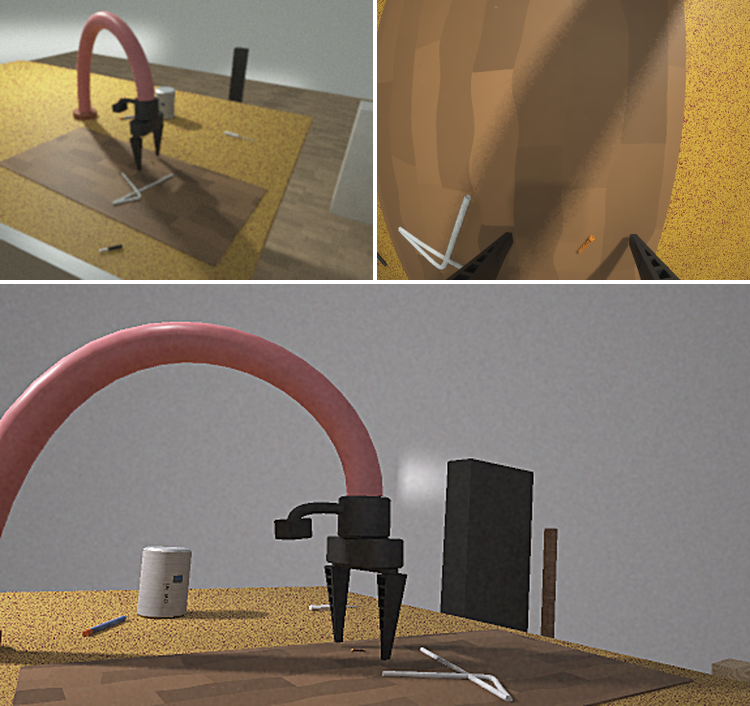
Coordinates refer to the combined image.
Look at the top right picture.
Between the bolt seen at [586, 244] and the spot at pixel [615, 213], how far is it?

The spot at pixel [615, 213] and the bolt seen at [586, 244] are 34 millimeters apart.

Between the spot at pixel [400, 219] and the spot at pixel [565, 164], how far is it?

The spot at pixel [565, 164] and the spot at pixel [400, 219] are 208 millimeters apart.

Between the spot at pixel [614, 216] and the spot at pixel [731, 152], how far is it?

The spot at pixel [731, 152] and the spot at pixel [614, 216] are 113 millimeters apart.

